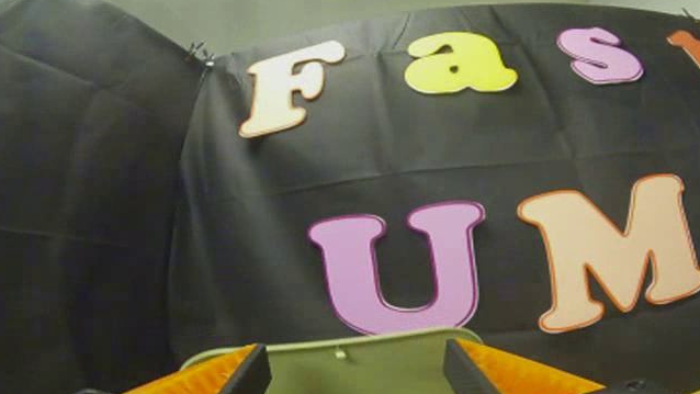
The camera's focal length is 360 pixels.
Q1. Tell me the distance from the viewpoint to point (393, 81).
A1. 70.8 cm

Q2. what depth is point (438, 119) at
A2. 63.9 cm

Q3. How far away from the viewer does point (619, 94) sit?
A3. 52.8 cm

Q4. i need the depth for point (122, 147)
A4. 60.0 cm

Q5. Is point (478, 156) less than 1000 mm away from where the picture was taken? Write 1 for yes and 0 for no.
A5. 1

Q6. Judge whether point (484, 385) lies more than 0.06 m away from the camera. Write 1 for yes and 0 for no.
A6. 1

